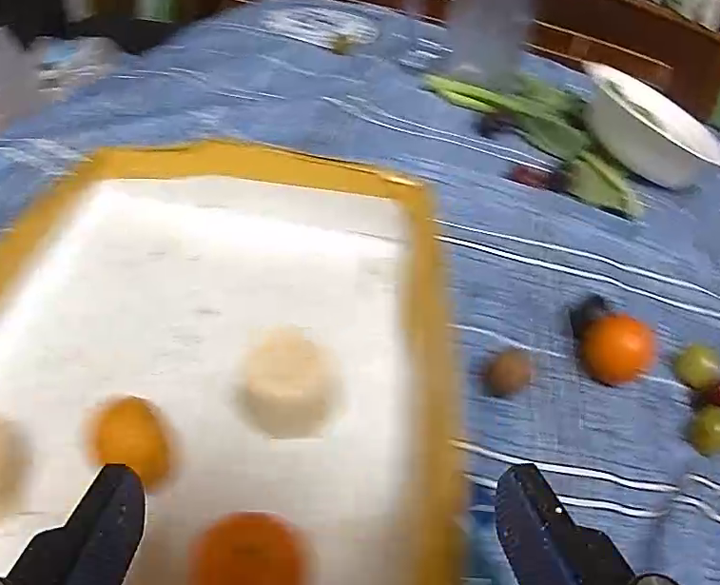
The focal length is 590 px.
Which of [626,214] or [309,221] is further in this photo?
[626,214]

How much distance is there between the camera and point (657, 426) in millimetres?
253

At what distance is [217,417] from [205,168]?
14.3 cm

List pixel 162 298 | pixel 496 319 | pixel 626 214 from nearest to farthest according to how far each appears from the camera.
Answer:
1. pixel 162 298
2. pixel 496 319
3. pixel 626 214

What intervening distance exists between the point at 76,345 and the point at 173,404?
0.054 m

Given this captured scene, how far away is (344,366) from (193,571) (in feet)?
0.390

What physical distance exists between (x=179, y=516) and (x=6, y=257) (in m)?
0.138

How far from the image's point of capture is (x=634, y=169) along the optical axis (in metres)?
0.450

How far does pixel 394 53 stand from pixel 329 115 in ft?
0.630

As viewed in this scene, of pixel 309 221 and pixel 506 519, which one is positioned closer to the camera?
pixel 506 519

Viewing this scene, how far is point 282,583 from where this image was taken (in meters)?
0.150

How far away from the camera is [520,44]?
496 millimetres

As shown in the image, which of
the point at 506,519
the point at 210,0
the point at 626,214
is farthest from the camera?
the point at 210,0

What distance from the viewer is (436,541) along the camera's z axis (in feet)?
0.501

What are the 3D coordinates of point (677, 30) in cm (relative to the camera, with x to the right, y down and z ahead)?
(65.0, -53.2, 97.4)

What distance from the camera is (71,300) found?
24.7cm

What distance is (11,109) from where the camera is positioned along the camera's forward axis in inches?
23.18

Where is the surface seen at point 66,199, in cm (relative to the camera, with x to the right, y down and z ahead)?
(-15.0, -4.9, 27.2)

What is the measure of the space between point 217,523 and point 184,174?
203mm

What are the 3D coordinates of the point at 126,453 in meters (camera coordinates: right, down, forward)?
(-0.073, 0.050, 0.168)

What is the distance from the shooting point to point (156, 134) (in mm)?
357

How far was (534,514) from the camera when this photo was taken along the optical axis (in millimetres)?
93

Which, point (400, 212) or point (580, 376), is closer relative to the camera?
point (580, 376)
